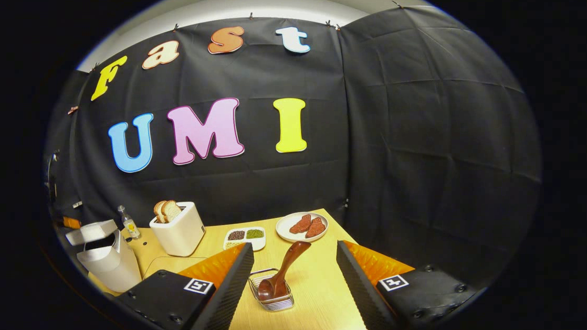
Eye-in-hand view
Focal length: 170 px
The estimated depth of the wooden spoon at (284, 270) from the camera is 0.258 m.
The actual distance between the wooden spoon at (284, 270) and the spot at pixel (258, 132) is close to 0.671 m.
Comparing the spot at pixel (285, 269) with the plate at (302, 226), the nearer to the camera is the spot at pixel (285, 269).
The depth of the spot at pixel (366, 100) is 0.807 m.
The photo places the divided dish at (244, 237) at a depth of 0.548 m.
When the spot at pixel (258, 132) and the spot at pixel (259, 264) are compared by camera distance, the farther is the spot at pixel (258, 132).
